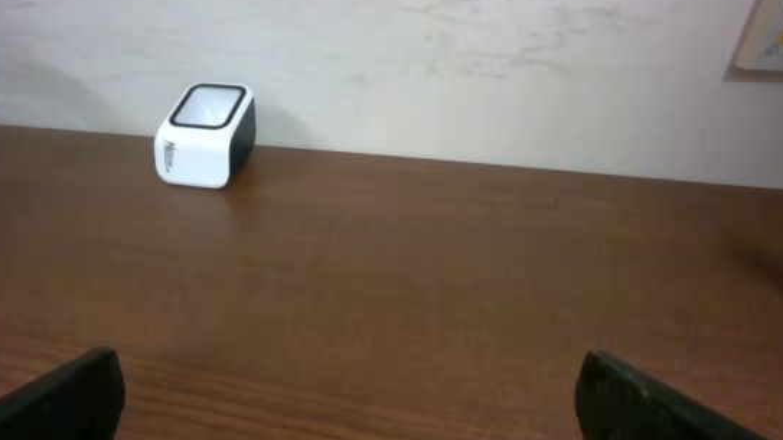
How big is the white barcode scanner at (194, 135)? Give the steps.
Actual size: about 11.6 cm
Edge pixels: (156, 135), (254, 135)
Apparent size = 254 - 156 = 98 px
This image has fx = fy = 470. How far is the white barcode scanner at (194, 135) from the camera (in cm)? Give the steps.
Distance = focal length * actual size / apparent size = 470 * 11.6 / 98 = 55.6 cm
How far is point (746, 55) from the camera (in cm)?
50.9
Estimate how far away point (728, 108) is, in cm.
54.3
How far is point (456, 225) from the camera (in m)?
0.477
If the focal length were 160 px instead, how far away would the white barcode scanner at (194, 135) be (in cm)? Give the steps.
Distance = focal length * actual size / apparent size = 160 * 11.6 / 98 = 18.9 cm
